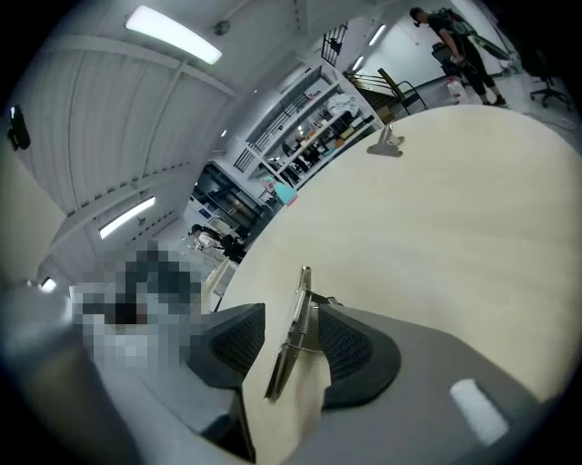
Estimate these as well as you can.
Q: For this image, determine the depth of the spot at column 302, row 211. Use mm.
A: Roughly 459 mm.
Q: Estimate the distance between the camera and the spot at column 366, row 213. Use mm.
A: 185 mm or so.
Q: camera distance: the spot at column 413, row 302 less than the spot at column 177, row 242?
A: yes
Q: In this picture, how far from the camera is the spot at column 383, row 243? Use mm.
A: I'd say 128 mm.
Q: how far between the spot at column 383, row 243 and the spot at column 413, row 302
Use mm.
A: The distance is about 69 mm.
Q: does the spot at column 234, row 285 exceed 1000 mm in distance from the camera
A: no
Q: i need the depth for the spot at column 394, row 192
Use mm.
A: Roughly 160 mm from the viewpoint.
